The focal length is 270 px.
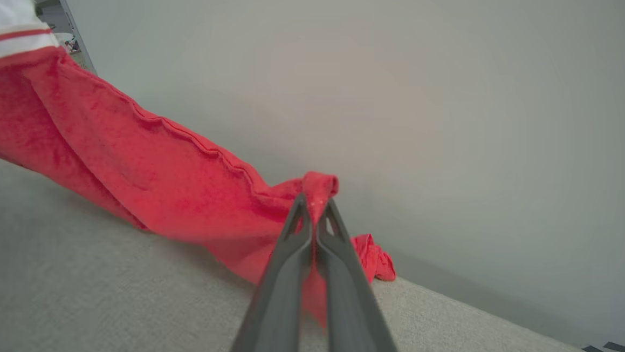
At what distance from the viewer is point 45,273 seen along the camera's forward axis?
218mm

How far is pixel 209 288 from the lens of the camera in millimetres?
236

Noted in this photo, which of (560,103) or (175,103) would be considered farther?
(175,103)

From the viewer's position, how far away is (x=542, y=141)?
10.56 inches

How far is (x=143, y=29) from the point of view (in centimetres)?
40.7

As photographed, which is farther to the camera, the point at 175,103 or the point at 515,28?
the point at 175,103

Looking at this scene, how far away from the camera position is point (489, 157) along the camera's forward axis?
0.301m

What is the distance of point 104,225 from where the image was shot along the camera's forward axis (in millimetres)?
267

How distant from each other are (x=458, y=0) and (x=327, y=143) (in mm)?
217

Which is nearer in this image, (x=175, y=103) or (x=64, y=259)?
(x=64, y=259)

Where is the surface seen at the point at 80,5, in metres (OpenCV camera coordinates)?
(-0.413, -0.304, 0.436)

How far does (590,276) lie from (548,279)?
4.6 cm

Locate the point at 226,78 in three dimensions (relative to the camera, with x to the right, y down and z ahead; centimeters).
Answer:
(-13.1, -14.7, 39.4)

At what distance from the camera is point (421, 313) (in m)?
0.260

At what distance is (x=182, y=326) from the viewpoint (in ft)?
0.681

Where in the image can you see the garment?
(138, 161)

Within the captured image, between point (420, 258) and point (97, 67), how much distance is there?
2.398 ft

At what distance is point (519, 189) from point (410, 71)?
7.38 inches
